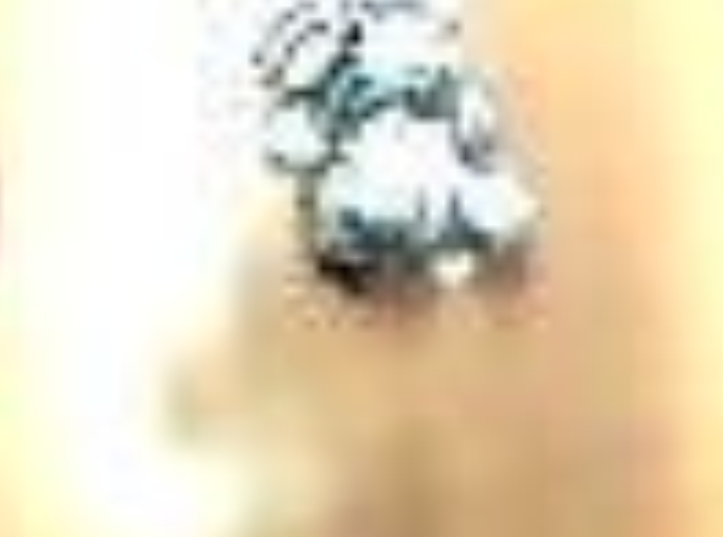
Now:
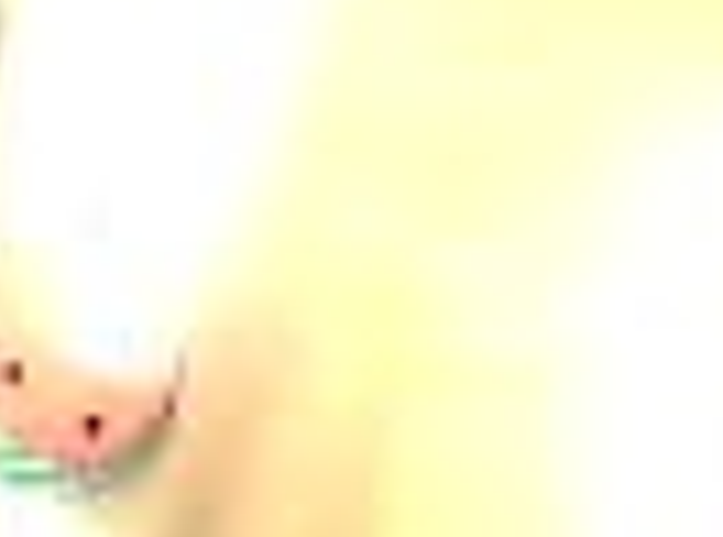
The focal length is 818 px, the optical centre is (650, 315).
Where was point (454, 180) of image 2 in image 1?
out of view
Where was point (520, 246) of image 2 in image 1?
out of view
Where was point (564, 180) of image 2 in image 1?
out of view
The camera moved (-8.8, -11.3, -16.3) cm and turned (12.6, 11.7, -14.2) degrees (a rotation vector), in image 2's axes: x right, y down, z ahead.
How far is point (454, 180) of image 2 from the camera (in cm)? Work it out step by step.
Match in image 1: out of view, so can't triangulate
Depth by eye: about 55.7 cm
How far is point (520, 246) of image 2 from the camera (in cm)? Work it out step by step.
Match in image 1: out of view, so can't triangulate
Depth by eye: about 58.3 cm
